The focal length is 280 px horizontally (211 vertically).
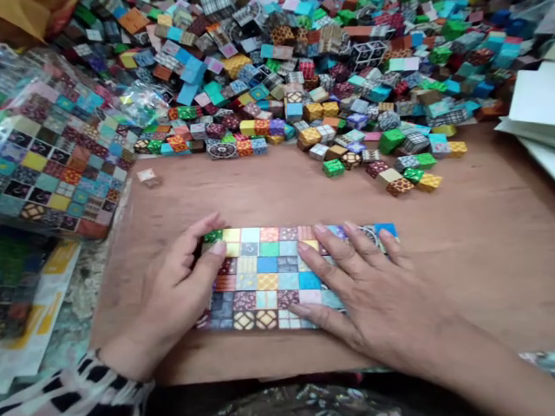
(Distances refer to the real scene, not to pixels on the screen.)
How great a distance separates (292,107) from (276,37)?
0.401ft

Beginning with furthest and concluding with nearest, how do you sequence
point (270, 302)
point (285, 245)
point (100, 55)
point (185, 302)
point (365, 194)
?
point (100, 55), point (365, 194), point (285, 245), point (270, 302), point (185, 302)

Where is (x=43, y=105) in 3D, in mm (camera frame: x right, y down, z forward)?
(-240, -140, 265)

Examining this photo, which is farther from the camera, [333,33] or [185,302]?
[333,33]

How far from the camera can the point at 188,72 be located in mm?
358

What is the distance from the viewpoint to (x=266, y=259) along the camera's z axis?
28.5cm

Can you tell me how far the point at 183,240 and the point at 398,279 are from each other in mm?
192

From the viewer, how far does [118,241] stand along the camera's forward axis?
0.326 m

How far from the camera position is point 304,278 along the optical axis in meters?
0.275

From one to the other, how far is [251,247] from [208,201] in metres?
0.104

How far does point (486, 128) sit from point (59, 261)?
596mm

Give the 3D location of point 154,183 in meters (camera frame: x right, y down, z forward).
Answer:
(-0.165, -0.044, 0.361)

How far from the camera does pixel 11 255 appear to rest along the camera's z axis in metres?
0.285

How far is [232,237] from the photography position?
11.80 inches

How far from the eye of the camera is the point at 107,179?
33.9 centimetres

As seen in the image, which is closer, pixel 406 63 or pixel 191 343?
pixel 191 343

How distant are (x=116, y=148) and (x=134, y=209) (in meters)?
0.112

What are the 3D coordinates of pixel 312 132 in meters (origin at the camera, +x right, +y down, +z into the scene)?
(0.044, -0.127, 0.341)

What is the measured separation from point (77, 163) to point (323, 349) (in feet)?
1.163

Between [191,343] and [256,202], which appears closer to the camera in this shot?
[191,343]

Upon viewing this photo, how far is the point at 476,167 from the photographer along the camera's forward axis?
1.150ft

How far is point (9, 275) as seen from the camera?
0.917 feet

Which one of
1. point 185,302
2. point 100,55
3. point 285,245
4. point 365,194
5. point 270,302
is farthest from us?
point 100,55
